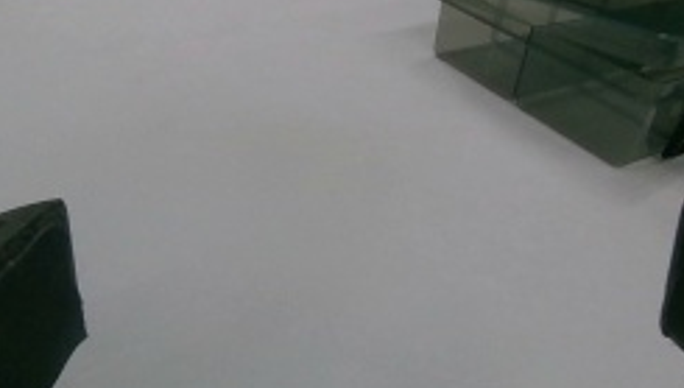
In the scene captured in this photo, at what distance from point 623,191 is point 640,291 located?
0.06 m

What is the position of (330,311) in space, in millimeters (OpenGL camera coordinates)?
(-4, -35, -184)

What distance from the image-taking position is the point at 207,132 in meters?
0.26

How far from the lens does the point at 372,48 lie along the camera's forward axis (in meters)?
0.34

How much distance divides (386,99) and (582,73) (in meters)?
0.09

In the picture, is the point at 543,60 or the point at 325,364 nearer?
the point at 325,364

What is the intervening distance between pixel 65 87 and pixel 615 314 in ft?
0.80

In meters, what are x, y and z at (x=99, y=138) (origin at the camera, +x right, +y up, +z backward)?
(-0.101, 0.023, -0.245)

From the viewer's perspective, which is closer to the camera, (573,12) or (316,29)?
(573,12)

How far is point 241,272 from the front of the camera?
0.635ft

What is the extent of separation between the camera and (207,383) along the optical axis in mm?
160

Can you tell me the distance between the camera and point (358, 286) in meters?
0.19

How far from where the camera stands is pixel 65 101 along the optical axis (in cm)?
26.5

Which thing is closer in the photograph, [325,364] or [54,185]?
[325,364]

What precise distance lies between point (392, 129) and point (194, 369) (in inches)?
5.88

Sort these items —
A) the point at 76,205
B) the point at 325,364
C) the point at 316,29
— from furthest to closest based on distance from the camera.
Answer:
the point at 316,29 → the point at 76,205 → the point at 325,364

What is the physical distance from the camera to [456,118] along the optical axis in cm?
28.8

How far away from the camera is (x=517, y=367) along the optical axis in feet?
0.58

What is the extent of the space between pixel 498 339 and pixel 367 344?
0.04m

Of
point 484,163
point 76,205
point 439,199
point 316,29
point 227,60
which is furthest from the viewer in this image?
point 316,29

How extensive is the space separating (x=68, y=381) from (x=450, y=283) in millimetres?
117

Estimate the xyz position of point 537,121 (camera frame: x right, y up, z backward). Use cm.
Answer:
(9.3, 3.5, -29.4)

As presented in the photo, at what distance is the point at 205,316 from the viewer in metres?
0.18
